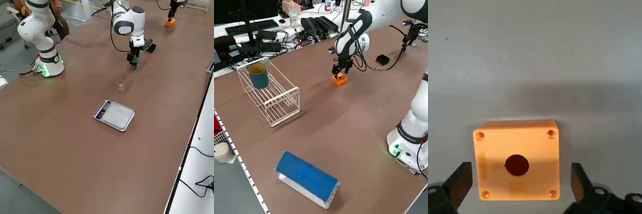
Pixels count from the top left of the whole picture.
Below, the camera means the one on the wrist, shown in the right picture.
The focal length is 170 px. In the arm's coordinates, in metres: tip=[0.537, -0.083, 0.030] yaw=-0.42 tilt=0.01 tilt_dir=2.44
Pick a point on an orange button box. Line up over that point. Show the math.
Orange button box: pixel (516, 158)
Spot straight below the gripper: (522, 163)
Offset right in the picture ≈ -0.005 m
Offset up in the picture ≈ 0.004 m
Picture right, in the arm's axes = (cos(yaw), sin(yaw)) = (cos(-0.42), sin(-0.42)) = (0.913, -0.408)
Picture up, in the arm's axes = (-sin(yaw), cos(yaw)) = (0.408, 0.913)
Move = offset right × picture right + offset up × picture up = -0.005 × (0.913, -0.408) + 0.004 × (0.408, 0.913) = (-0.003, 0.006) m
New position = tip + move = (0.537, -0.083) + (-0.003, 0.006) = (0.534, -0.077) m
Distance to move = √((-0.003)² + 0.006²) = 0.007 m
Lined up to begin with (within 0.02 m)? 0.007 < 0.02, so yes
